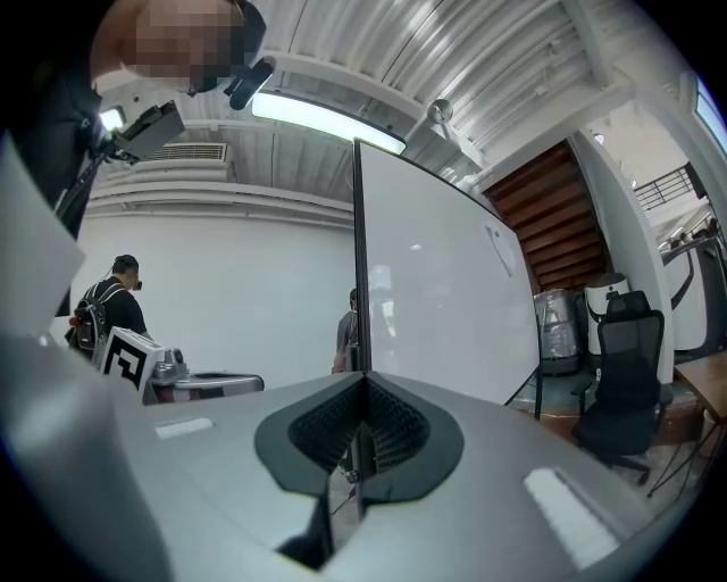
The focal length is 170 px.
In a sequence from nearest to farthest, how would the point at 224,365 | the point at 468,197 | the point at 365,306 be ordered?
the point at 365,306
the point at 468,197
the point at 224,365

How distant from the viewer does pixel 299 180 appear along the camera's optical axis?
183.6 centimetres

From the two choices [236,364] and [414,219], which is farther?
[236,364]

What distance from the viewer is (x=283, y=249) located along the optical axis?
2.018 metres

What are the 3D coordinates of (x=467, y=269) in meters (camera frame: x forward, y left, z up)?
(0.501, -0.327, 0.055)

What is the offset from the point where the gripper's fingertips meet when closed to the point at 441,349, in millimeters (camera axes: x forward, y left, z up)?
(266, -186, -95)

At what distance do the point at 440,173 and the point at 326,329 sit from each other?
2416 millimetres

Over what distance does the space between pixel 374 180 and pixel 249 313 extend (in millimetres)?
1919

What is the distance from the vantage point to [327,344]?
2015 millimetres

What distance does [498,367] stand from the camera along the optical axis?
1.581ft

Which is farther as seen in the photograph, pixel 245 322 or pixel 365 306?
pixel 245 322

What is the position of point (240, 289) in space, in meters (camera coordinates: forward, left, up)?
(1.683, 1.418, -0.025)

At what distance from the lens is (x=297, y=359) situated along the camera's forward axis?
5.914ft

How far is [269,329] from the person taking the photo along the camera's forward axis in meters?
1.749

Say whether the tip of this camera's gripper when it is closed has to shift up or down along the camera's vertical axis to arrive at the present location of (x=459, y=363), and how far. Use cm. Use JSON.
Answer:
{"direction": "down", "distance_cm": 14.5}

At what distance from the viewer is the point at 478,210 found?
0.683 m

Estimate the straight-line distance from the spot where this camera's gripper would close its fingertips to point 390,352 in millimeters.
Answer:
223

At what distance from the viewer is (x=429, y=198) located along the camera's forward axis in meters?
0.505

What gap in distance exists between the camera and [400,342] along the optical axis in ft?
1.069

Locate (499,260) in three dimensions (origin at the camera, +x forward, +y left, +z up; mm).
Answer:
(652, -603, 118)

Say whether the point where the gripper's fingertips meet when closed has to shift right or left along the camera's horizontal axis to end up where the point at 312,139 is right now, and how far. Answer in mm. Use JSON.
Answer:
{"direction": "left", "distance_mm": 512}

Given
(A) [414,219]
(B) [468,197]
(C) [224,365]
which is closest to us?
(A) [414,219]

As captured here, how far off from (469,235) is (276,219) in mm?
2268

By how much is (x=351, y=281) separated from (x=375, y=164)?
6.521 ft

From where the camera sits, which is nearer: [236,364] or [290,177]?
[236,364]

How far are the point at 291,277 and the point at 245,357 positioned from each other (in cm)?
105.3

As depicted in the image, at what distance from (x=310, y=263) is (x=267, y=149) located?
1.415 metres
